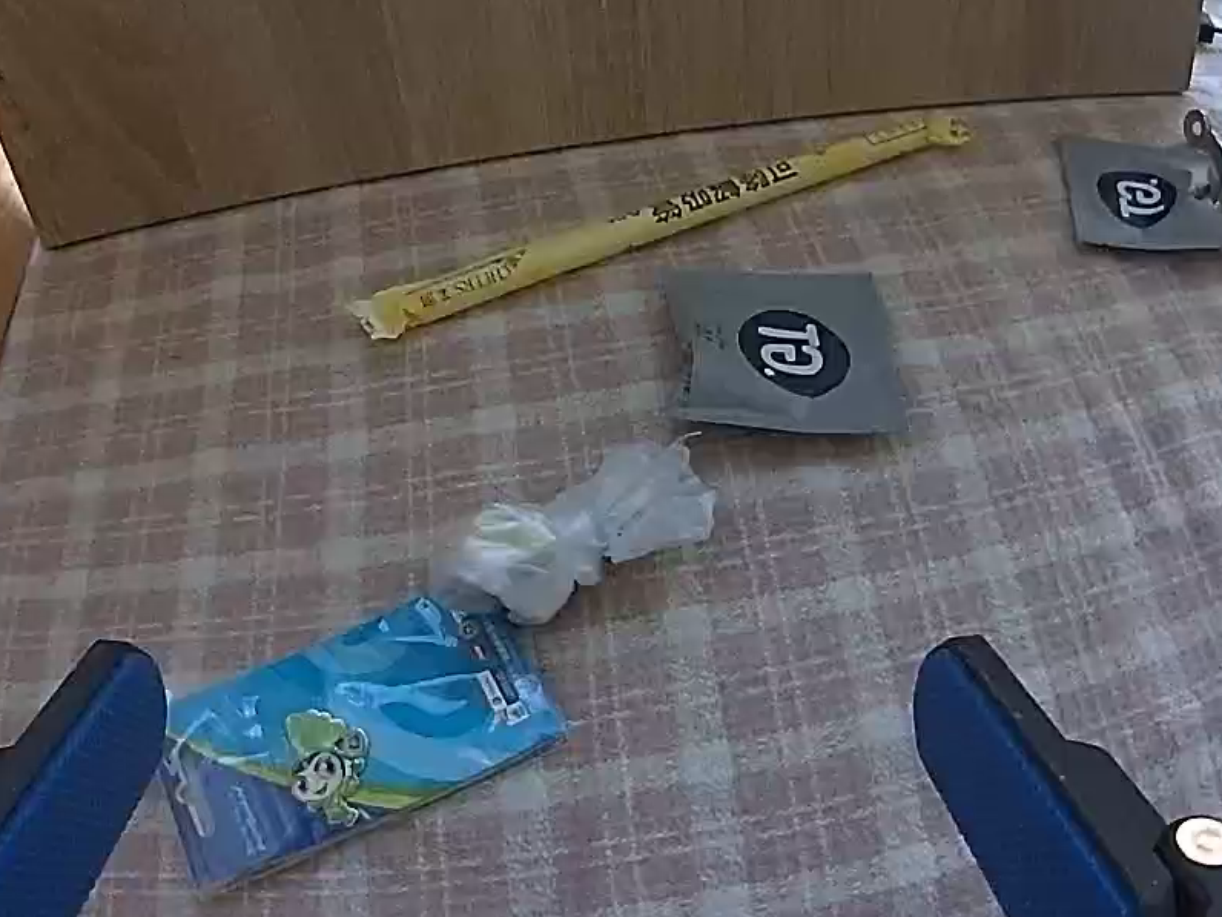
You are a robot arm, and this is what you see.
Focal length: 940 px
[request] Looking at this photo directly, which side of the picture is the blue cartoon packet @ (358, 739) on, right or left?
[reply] left
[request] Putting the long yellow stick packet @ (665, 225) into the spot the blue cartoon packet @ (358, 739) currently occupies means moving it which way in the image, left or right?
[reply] left
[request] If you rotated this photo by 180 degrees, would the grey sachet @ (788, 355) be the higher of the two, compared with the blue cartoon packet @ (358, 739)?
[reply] no
